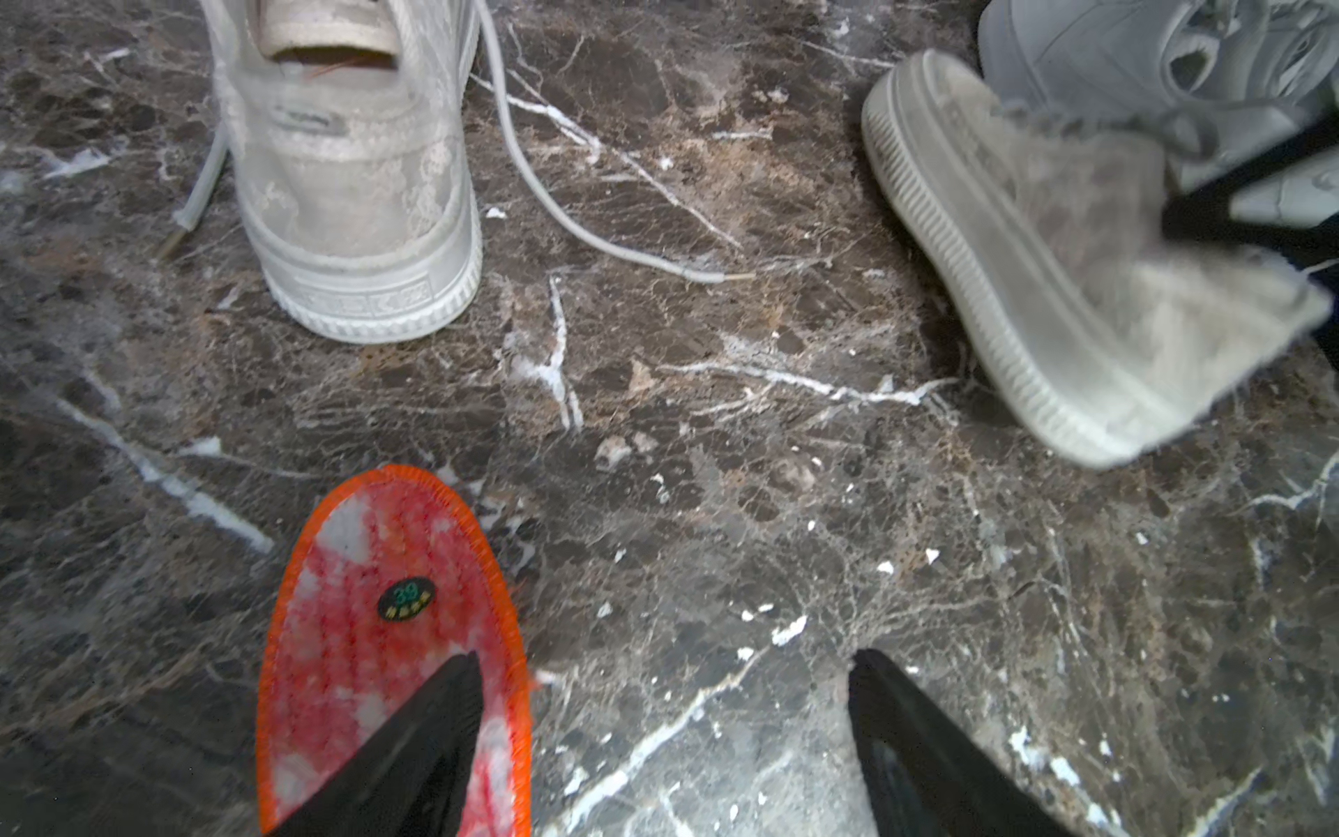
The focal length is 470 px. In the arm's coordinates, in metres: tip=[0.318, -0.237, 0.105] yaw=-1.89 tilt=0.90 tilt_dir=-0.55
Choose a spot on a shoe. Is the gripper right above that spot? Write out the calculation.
Shoe: pixel (1118, 326)
Where the gripper would land: (589, 647)
Error right in the image: about 0.207 m
Error up in the image: about 0.116 m
Image right, in the arm's axes = (cos(yaw), sin(yaw)) = (cos(-1.89), sin(-1.89)) = (-0.314, -0.949)
Image up, in the arm's axes = (-sin(yaw), cos(yaw)) = (0.949, -0.314)
Move = error right * image right + error up * image up = 0.207 * (-0.314, -0.949) + 0.116 * (0.949, -0.314) = (0.045, -0.233) m
New position = tip + move = (0.318, -0.237) + (0.045, -0.233) = (0.363, -0.470) m
Length of the move = sqrt(0.045^2 + (-0.233)^2) = 0.237 m
Lined up (within 0.02 m)? 0.237 >= 0.02, so no
